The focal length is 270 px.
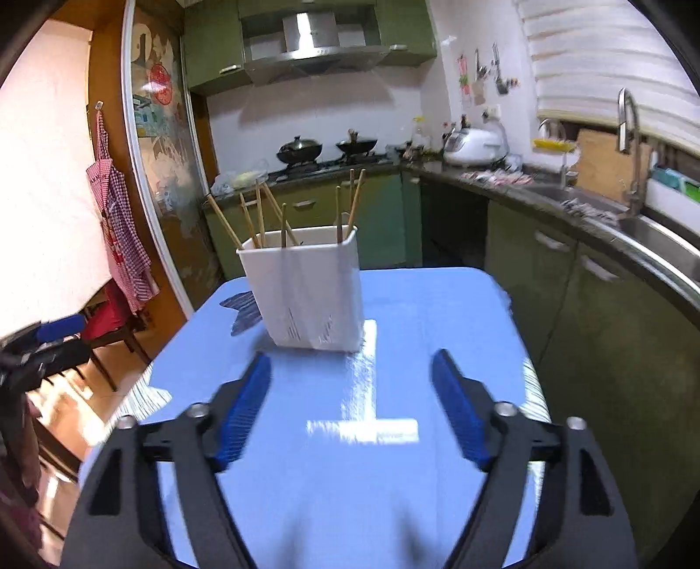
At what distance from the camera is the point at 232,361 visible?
371 mm

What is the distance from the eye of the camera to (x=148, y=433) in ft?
0.200

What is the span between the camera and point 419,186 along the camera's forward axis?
136.4 cm

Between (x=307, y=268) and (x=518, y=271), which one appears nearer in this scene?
(x=307, y=268)

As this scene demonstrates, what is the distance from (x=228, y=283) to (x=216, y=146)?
1775mm

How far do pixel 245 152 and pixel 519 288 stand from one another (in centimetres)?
204.5

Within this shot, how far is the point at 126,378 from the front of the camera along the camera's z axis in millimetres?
1304

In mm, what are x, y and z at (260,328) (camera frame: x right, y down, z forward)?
(-148, 66, 435)

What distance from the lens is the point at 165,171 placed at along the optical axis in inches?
42.27

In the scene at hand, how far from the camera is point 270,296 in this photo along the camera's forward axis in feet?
1.097

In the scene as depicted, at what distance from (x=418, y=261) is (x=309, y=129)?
1.322 metres

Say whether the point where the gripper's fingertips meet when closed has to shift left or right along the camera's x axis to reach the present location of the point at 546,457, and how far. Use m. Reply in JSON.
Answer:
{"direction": "right", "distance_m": 0.060}

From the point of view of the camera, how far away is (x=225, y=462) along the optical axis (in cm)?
5.9

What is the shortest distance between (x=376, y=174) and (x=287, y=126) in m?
0.884

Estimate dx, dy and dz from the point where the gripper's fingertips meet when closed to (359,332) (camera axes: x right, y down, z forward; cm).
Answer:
(1.4, 2.0, 21.8)

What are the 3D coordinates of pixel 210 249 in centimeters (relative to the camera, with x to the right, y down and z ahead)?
(-90.9, -26.4, 160.7)

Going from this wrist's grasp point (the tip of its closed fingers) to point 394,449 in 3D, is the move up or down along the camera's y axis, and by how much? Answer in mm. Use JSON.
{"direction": "down", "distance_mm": 122}

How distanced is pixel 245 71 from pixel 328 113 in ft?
2.551

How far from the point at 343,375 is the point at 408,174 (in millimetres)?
1427

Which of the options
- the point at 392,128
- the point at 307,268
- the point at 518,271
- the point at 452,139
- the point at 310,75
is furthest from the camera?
the point at 392,128

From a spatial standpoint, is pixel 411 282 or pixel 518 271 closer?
pixel 411 282

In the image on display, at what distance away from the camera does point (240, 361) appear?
369 mm

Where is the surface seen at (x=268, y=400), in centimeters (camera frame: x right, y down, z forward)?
(-9.8, 13.7, 30.3)

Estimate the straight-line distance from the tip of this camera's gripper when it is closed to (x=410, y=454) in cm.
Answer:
16.6

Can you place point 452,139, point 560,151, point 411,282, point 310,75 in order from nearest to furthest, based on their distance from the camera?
point 411,282
point 560,151
point 452,139
point 310,75

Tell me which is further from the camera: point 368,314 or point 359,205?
point 359,205

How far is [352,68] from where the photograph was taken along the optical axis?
5.064ft
